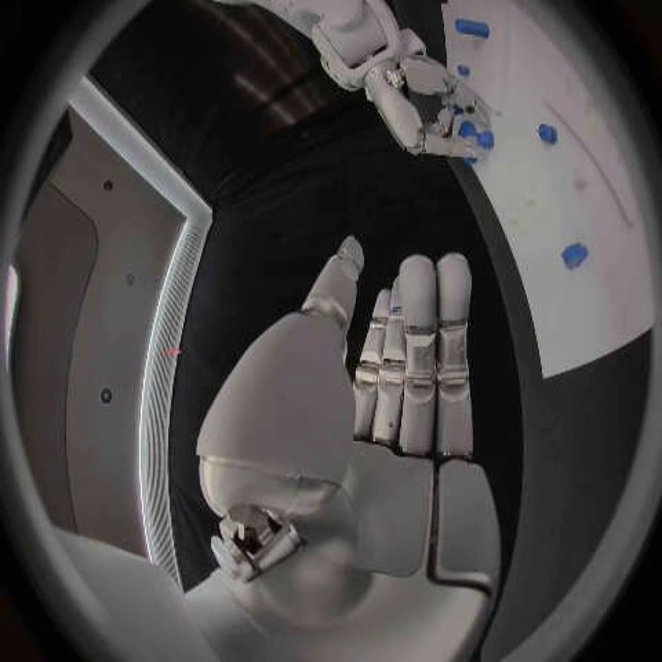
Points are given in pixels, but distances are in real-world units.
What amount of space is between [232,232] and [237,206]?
0.273 metres

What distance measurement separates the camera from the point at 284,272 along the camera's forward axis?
0.877 m

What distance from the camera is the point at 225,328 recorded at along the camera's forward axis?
917mm

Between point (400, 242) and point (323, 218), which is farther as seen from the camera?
point (323, 218)

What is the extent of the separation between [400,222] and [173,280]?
1.516m

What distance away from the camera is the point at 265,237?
102.5 centimetres

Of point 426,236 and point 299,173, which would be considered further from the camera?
point 299,173

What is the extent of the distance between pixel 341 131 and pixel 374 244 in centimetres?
96.1

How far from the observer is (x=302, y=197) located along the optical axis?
3.340 ft

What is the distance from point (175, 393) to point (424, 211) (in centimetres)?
163.8

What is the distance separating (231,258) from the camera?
43.24 inches

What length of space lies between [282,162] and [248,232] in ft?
1.953

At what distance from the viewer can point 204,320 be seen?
1.015m

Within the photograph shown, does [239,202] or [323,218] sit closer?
[323,218]

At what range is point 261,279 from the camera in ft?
3.034

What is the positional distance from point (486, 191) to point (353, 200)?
0.743m

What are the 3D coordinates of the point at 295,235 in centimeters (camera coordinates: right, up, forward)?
(-20.9, 40.3, 93.3)

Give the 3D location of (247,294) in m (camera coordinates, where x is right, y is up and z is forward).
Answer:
(-0.467, 0.153, 0.929)

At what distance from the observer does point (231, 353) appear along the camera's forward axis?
85.2cm

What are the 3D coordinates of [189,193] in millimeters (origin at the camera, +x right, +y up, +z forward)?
(-1288, 966, 1189)

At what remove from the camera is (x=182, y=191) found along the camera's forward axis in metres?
1.125

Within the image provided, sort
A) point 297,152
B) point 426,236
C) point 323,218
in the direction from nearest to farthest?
point 426,236
point 323,218
point 297,152

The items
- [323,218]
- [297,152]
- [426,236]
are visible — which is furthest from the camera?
[297,152]
